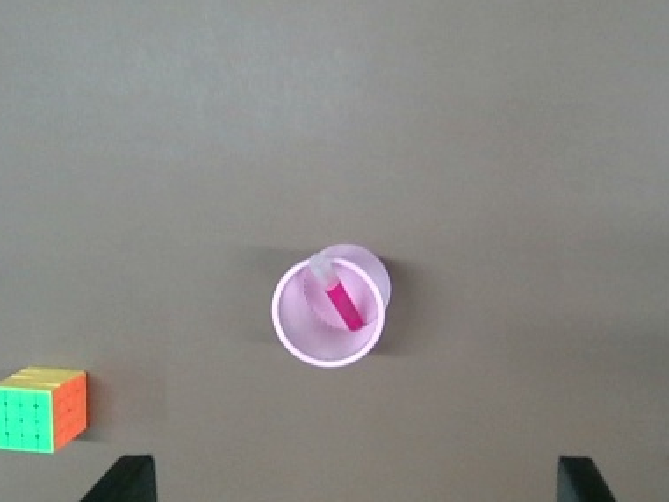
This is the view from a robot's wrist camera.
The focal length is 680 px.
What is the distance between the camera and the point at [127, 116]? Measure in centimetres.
64.9 cm.
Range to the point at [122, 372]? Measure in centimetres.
68.9 cm.
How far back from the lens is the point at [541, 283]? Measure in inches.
23.8 in.
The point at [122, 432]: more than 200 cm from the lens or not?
Nope.
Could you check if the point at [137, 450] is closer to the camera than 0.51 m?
Nope.
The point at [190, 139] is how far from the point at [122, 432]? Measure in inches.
11.8 in.
